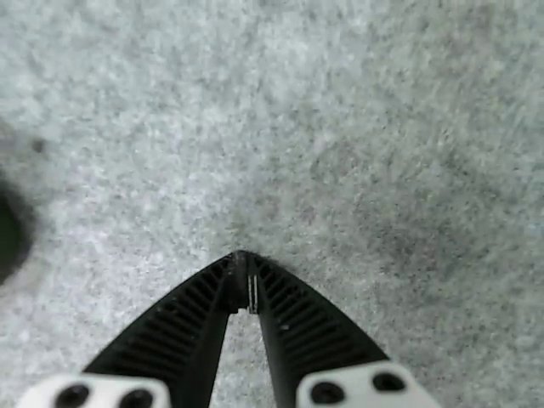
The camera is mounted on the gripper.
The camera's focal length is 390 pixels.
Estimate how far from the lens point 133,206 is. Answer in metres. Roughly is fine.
About 0.11 m
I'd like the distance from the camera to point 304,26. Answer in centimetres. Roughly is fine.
About 10 cm
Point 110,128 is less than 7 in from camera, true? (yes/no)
Yes
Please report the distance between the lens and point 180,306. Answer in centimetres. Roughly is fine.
About 10 cm
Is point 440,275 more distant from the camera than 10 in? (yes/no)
No
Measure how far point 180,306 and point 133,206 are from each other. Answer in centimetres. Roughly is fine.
About 3 cm
